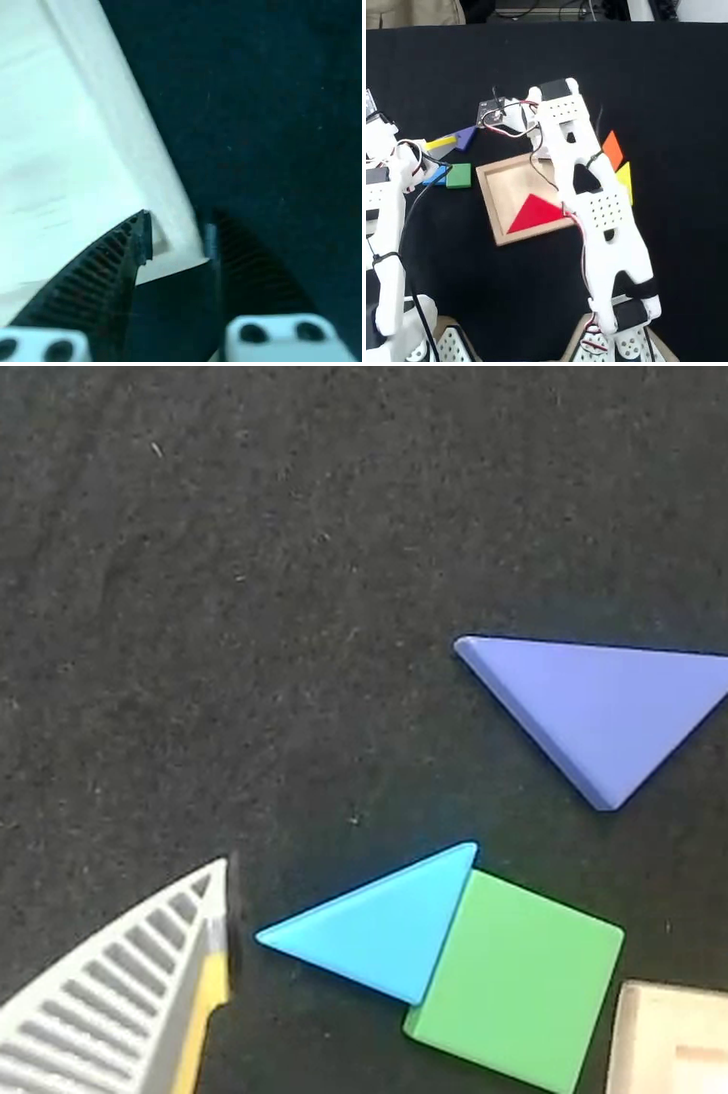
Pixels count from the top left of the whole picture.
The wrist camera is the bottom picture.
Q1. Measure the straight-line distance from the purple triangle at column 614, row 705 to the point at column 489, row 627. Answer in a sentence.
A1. Going straight from the purple triangle at column 614, row 705 to the point at column 489, row 627 covers 1.2 inches.

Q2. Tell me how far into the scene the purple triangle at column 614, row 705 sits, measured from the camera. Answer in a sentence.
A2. The camera is separated from the purple triangle at column 614, row 705 by 7.2 inches.

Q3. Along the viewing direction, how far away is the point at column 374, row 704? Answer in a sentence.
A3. The point at column 374, row 704 is at a depth of 7.1 inches.

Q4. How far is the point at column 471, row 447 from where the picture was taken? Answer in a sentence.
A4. From the lens, the point at column 471, row 447 is about 7.5 inches away.

